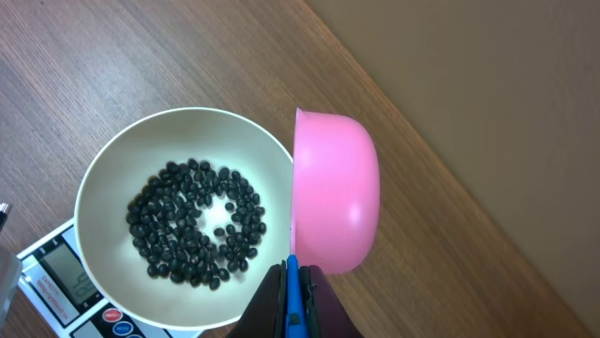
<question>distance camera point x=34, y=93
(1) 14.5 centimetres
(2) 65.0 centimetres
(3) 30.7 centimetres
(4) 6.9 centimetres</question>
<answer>(3)</answer>
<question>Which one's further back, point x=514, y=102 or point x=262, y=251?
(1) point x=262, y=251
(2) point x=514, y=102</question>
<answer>(2)</answer>
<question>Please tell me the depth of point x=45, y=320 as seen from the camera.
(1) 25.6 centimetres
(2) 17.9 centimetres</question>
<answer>(1)</answer>
